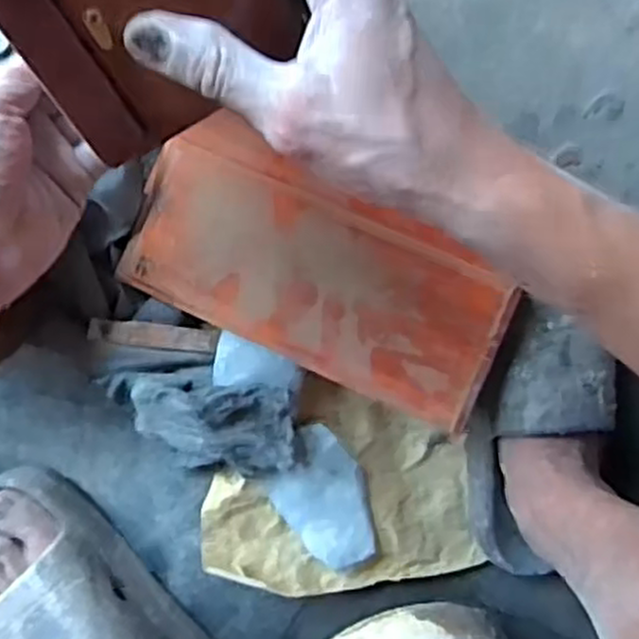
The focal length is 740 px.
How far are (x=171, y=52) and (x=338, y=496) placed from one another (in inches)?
15.22

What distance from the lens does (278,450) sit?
0.532m

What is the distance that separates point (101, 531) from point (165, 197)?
0.252 m

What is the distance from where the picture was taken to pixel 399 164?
0.249 metres

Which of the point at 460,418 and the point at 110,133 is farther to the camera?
the point at 460,418

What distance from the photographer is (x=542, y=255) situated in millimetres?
263

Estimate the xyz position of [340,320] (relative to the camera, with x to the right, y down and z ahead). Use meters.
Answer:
(0.016, -0.004, 0.496)

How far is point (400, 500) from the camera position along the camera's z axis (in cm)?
58.8

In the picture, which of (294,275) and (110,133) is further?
(294,275)

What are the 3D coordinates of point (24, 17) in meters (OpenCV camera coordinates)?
(-0.096, -0.100, 0.237)

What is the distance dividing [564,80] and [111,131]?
1.180ft

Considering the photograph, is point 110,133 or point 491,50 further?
point 491,50

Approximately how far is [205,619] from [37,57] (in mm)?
482

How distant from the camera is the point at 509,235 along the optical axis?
25.9 centimetres

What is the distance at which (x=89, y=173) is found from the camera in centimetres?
37.1

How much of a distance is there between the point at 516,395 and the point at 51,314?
31.9 cm

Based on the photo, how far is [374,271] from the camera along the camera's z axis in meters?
0.485

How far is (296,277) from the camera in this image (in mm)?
497

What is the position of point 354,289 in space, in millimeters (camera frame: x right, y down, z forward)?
(24, -24, 489)

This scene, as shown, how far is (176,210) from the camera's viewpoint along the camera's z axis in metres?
0.507

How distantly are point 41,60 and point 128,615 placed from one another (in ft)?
1.423
